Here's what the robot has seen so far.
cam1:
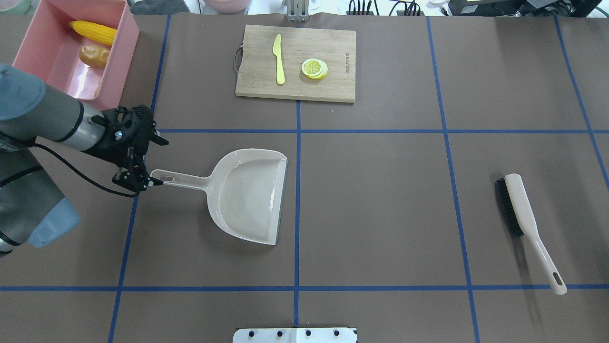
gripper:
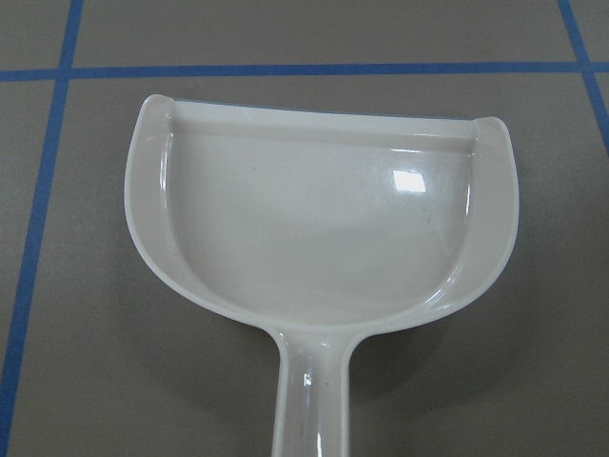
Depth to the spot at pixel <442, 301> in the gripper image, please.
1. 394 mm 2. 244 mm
2.
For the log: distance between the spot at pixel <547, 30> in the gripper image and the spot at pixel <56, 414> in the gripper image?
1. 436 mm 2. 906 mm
1.
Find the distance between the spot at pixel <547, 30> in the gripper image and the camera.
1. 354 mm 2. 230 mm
1.
